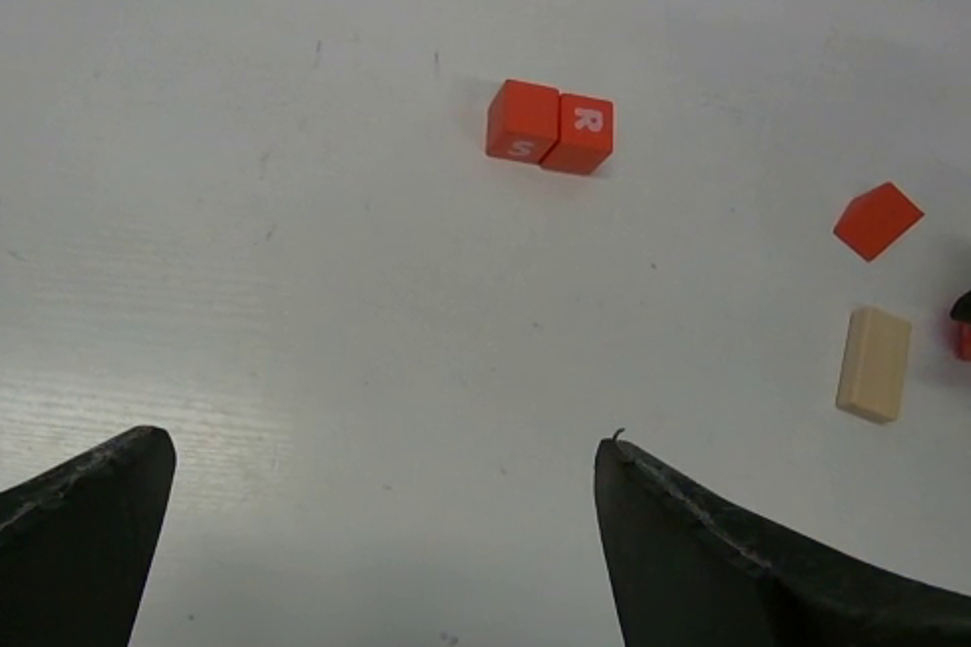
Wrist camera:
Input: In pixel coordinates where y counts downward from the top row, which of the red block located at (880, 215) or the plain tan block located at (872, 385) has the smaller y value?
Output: the red block
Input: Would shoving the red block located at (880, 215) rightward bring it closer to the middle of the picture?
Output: no
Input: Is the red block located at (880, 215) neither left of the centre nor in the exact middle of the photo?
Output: yes
